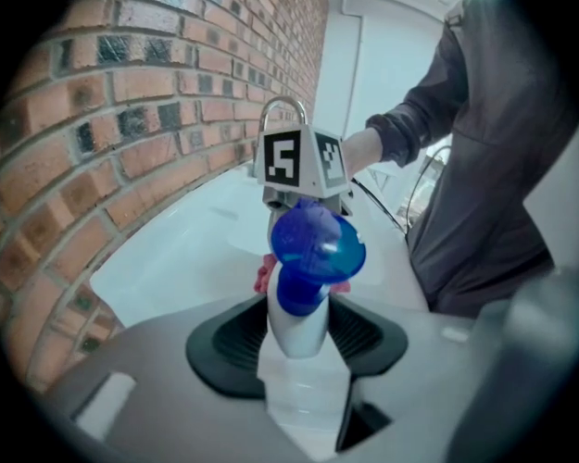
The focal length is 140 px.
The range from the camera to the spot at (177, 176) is 23.3 centimetres.
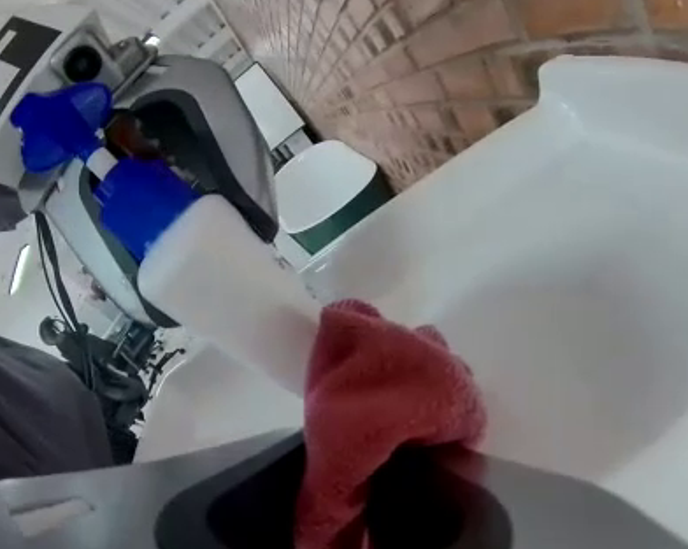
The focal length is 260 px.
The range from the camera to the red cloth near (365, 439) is 6.6 centimetres.
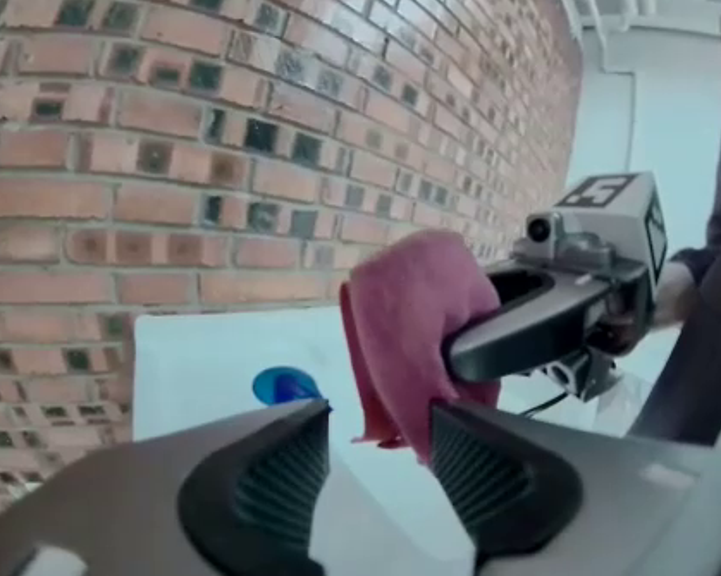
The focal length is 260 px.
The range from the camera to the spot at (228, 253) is 38.3 centimetres.
